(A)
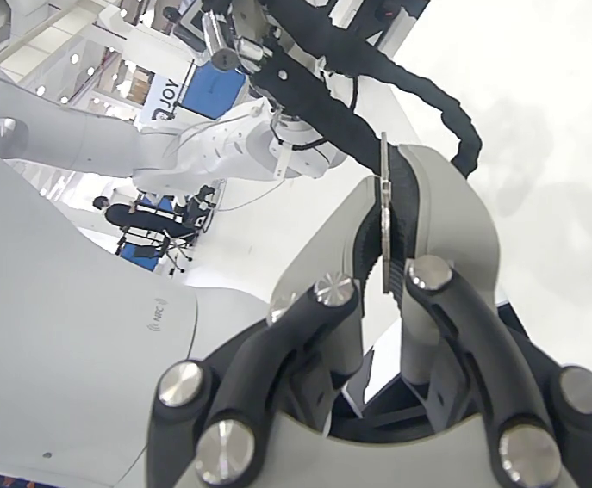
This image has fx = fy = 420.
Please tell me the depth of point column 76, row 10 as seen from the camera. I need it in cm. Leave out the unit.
511.4
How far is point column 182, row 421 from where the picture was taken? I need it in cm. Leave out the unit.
7.3
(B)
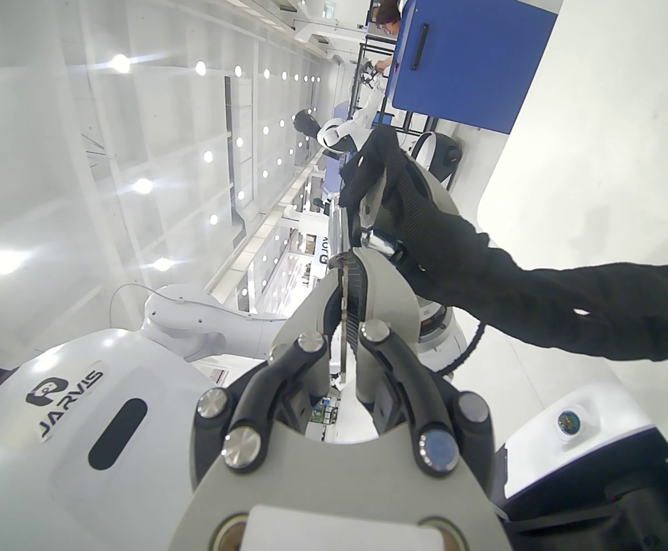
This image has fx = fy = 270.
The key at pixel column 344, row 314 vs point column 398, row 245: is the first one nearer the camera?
yes
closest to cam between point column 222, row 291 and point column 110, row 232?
point column 110, row 232
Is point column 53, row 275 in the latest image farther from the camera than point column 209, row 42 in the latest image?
no
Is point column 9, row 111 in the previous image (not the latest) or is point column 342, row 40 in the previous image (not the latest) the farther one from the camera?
point column 9, row 111 in the previous image (not the latest)
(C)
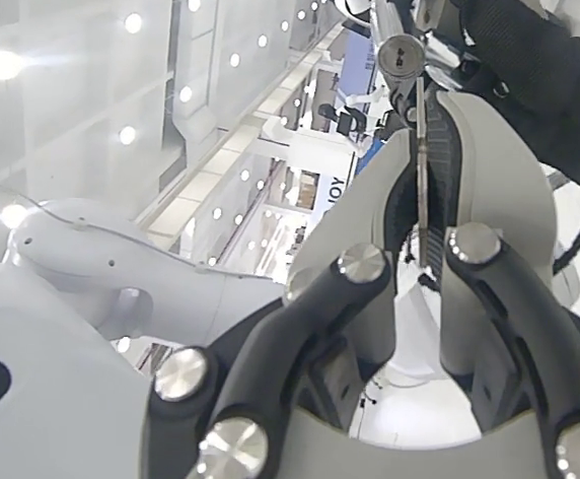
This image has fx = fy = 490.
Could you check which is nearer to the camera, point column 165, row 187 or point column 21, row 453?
point column 21, row 453
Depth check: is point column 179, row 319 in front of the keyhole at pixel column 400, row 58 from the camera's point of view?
no
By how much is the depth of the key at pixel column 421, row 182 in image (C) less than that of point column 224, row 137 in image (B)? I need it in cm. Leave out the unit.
451.3
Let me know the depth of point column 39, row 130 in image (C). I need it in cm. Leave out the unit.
422.6
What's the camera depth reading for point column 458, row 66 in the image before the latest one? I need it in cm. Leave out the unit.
88.4
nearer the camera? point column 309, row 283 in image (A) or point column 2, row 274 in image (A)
point column 309, row 283 in image (A)
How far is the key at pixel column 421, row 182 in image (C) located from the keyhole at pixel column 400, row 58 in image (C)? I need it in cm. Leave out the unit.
6.7
